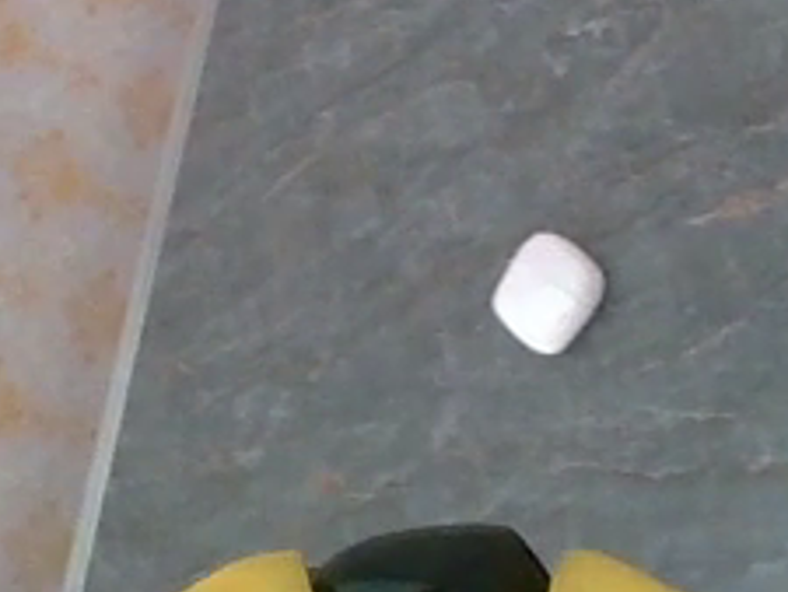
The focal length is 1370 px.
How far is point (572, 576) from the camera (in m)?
0.087
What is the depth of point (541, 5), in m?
0.663
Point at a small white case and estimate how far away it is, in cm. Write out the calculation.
Pixel: (555, 285)
Endpoints: (515, 336), (580, 250)
Size in pixels = sqrt((580 - 515)**2 + (336 - 250)**2) = 108 px
True size ~ 4.6 cm
Depth = focal length * true size / size in pixels = 1370 * 4.6 / 108 = 58.4 cm
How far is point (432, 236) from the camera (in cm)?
65.4
